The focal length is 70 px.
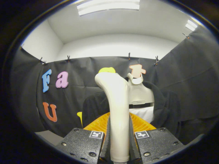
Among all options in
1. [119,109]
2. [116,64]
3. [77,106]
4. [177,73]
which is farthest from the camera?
[116,64]

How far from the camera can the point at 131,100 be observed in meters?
0.221

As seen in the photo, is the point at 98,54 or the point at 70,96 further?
the point at 98,54

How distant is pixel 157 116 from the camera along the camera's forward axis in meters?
0.166

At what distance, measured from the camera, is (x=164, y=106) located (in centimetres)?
17.6

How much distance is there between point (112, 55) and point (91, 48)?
0.337m

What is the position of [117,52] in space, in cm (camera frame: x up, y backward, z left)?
(43.1, -87.1, -8.8)

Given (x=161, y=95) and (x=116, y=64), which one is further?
(x=116, y=64)

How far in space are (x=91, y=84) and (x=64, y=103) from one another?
413 millimetres

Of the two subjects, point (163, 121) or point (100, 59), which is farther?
point (100, 59)

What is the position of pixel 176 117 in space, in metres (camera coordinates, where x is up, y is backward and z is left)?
(-0.156, -0.150, -0.241)

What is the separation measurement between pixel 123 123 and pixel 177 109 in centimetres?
25.0

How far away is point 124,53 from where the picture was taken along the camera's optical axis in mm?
858

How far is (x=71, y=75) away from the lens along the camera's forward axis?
0.762 m

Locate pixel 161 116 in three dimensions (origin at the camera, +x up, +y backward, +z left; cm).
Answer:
(-12.9, -16.2, -15.8)

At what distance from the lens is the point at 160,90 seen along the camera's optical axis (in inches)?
8.60

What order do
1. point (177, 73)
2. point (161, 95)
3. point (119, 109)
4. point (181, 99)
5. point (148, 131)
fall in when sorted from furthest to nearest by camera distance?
point (177, 73), point (181, 99), point (161, 95), point (119, 109), point (148, 131)

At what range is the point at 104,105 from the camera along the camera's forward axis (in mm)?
216

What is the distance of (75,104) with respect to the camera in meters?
0.667

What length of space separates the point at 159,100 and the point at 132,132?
191mm

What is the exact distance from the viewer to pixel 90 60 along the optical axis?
2.669 ft

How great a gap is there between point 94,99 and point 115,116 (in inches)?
6.04

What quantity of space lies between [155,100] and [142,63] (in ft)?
2.362
